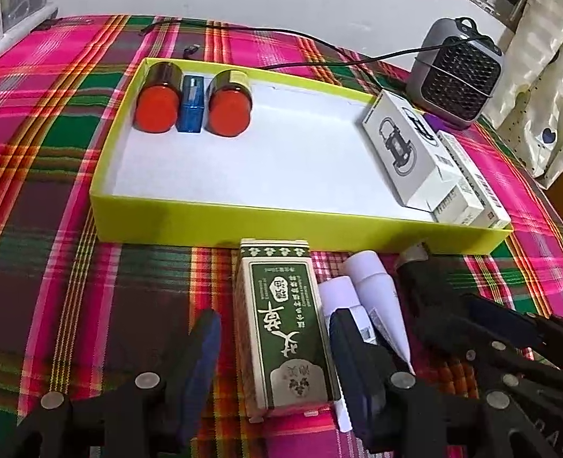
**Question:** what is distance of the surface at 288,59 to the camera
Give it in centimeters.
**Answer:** 36.6 cm

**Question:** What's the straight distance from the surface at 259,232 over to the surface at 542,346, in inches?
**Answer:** 6.8 in

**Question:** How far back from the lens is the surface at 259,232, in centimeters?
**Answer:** 16.2 cm

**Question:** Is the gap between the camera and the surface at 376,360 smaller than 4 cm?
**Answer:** No

